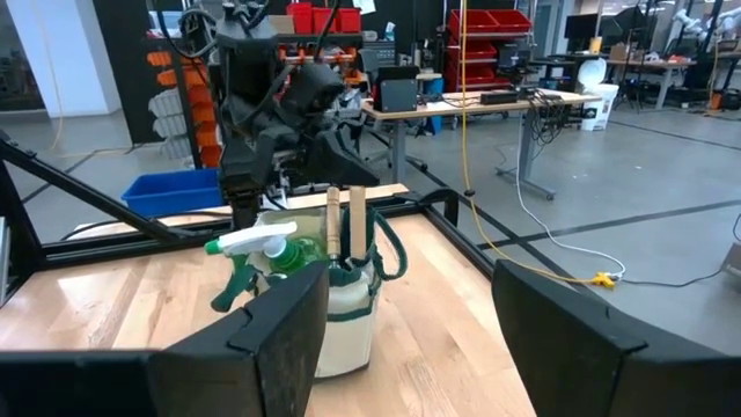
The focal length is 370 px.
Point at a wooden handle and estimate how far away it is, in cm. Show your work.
Position in the image: (356, 190)
Edge pixels: (357, 187), (357, 257)
Apparent size = 257 - 187 = 70 px
Real size ~ 7.6 cm
Distance = focal length * real size / apparent size = 370 * 7.6 / 70 = 40.2 cm
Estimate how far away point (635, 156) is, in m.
3.959
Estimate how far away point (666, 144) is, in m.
4.321
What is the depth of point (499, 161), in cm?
392.1
